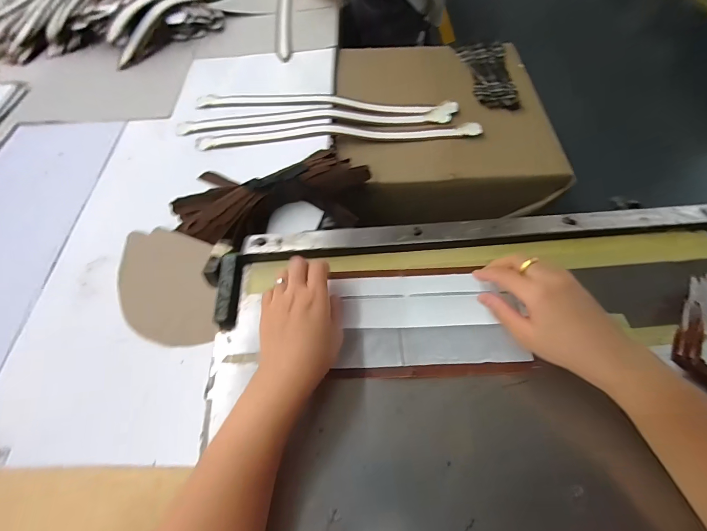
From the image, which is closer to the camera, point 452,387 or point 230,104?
point 452,387

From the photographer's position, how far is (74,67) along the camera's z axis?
853mm

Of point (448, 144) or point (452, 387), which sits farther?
point (448, 144)

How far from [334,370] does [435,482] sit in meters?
0.124

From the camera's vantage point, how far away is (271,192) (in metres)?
0.562

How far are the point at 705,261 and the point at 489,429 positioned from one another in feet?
1.047

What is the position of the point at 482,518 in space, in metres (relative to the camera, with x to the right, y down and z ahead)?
(0.102, 0.199, 0.266)

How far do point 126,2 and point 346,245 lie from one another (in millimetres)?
949

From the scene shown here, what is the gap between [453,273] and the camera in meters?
0.363

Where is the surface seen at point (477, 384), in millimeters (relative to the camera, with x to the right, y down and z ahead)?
(116, 111, 316)

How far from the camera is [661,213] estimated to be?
1.313 ft

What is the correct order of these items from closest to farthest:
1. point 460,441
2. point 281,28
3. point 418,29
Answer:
1. point 460,441
2. point 281,28
3. point 418,29

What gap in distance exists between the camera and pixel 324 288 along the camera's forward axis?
0.310 m

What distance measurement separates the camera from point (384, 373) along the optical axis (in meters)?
0.320

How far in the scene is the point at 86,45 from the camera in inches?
34.99

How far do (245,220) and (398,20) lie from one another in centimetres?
94.1

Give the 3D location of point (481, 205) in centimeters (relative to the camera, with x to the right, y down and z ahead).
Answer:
(24.8, -11.7, 65.7)

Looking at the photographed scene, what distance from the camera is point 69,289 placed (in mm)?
534

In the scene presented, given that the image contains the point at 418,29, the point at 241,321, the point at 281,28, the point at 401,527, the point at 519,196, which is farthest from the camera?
the point at 418,29

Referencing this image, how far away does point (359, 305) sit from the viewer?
1.154 ft

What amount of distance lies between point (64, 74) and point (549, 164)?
1.145 m

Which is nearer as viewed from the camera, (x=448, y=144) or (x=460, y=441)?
(x=460, y=441)

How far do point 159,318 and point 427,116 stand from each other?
0.633 metres
